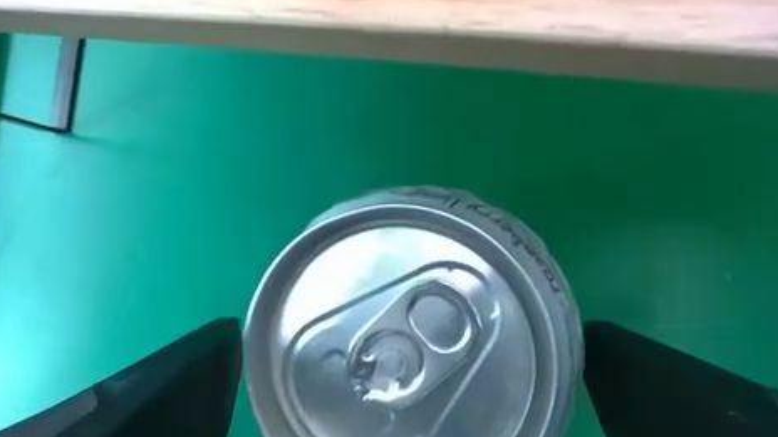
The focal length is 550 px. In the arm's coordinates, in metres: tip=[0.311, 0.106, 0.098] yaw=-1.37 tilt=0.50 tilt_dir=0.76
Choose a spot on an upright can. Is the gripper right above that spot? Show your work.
Upright can: at (408, 357)
Going straight down, the gripper lands at: (413, 342)
Offset right in the picture ≈ 0.004 m
Offset up in the picture ≈ 0.001 m
Picture right, in the arm's axes = (cos(yaw), sin(yaw)) = (cos(-1.37), sin(-1.37)) = (0.199, -0.980)
Picture up, in the arm's axes = (-sin(yaw), cos(yaw)) = (0.980, 0.199)
Move = offset right × picture right + offset up × picture up = 0.004 × (0.199, -0.980) + 0.001 × (0.980, 0.199) = (0.002, -0.004) m
Target = tip + move = (0.311, 0.106) + (0.002, -0.004) = (0.313, 0.102) m
Length of the move = √(0.002² + (-0.004)²) = 0.004 m
Lined up (within 0.02 m)? 0.004 < 0.02, so yes
